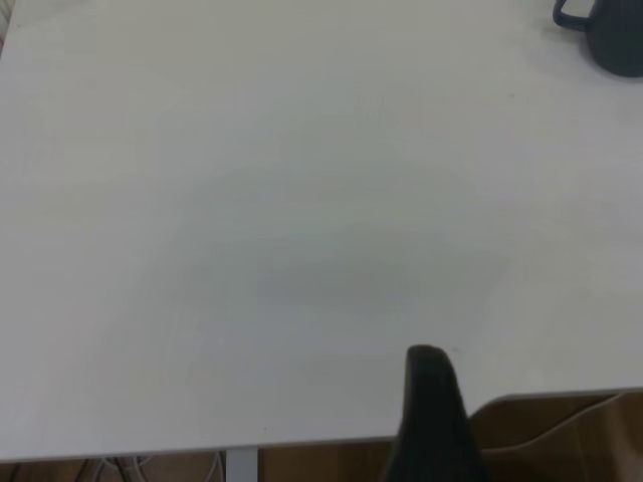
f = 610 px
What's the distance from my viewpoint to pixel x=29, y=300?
51.4 centimeters.
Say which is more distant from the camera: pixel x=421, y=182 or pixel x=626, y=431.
Pixel x=626, y=431.
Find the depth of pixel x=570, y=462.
120.3 centimeters.
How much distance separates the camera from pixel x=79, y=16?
63.7 centimeters.
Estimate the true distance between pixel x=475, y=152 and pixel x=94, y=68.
37.6 centimeters.
